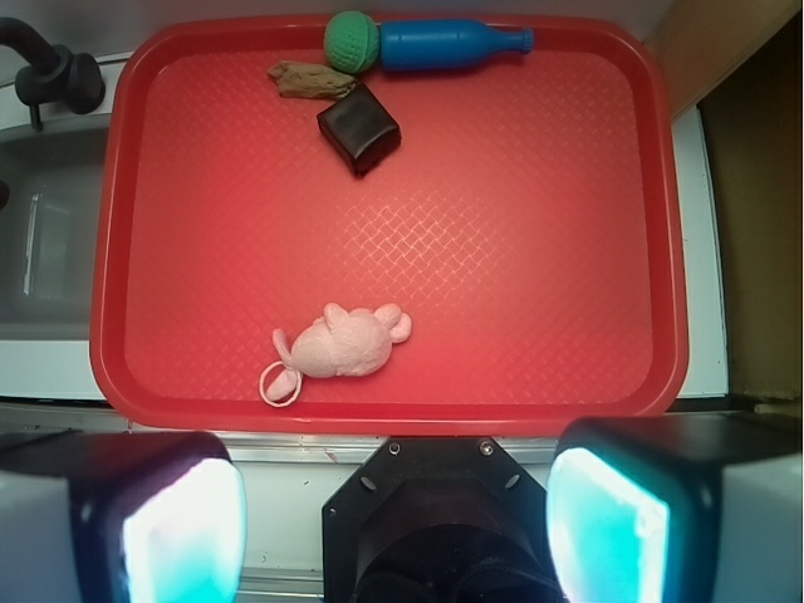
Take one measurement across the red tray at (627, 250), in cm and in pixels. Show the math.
Actual span ≈ 40.5 cm
Edges: (101, 226), (679, 226)
Apparent span = 679 - 101 = 578 px
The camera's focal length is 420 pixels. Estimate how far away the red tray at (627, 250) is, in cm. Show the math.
Depth = focal length · actual span / apparent span = 420 · 40.5 / 578 = 29.4 cm
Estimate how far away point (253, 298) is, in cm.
29.1
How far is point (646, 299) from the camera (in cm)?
28.1
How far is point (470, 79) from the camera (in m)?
0.300
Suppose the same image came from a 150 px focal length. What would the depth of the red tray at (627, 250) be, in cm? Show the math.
Depth = focal length · actual span / apparent span = 150 · 40.5 / 578 = 10.5 cm
